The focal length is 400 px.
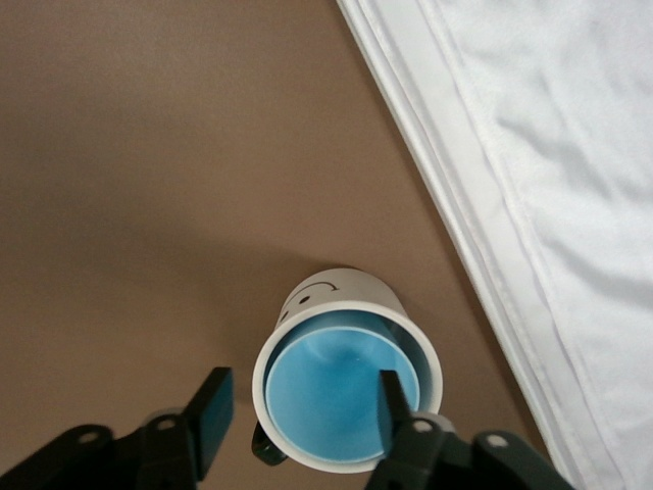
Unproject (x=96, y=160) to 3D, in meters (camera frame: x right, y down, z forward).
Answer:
(-0.151, -0.057, 0.253)

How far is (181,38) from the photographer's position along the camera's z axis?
24.4 cm

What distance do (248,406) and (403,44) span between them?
26.9cm

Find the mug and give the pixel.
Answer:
(342, 291)

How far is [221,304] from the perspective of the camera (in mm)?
276

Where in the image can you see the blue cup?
(337, 393)

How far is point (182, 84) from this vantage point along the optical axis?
248mm

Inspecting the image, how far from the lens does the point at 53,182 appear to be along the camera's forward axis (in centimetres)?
25.5

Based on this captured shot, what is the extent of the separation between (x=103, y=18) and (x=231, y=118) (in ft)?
0.316

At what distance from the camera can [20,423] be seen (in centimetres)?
29.4

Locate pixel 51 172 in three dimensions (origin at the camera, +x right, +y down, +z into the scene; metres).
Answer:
(-0.180, -0.050, 0.254)

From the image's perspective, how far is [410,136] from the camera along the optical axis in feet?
0.828

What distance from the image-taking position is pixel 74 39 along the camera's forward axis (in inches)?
9.47

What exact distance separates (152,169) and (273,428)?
0.175 m

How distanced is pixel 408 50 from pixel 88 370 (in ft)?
1.018

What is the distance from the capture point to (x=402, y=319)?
19.1cm

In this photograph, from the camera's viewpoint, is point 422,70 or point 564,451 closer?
point 422,70
